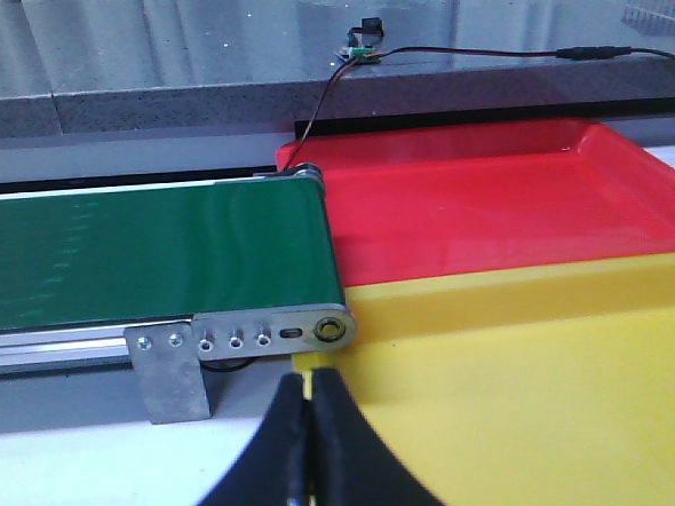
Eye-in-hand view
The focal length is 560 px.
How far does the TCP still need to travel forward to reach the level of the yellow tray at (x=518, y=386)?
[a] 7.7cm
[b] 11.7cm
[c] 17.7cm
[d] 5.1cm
[c] 17.7cm
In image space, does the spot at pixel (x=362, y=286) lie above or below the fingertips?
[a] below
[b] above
[b] above
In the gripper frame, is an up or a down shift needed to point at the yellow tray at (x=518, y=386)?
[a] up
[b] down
[b] down
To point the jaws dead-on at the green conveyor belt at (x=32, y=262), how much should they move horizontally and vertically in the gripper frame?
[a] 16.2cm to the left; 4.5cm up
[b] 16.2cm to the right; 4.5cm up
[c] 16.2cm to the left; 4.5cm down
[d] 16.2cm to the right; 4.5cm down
[c] 16.2cm to the left; 4.5cm down
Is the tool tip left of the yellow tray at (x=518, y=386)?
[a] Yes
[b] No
[a] Yes
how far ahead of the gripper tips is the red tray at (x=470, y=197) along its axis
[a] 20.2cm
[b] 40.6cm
[b] 40.6cm
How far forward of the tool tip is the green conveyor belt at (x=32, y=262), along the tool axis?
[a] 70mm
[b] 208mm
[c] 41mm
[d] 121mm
[b] 208mm
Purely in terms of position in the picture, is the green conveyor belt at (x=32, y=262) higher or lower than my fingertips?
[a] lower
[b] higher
[b] higher
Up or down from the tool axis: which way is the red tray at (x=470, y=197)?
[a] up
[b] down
[b] down
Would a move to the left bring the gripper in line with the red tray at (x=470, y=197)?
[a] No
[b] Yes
[a] No
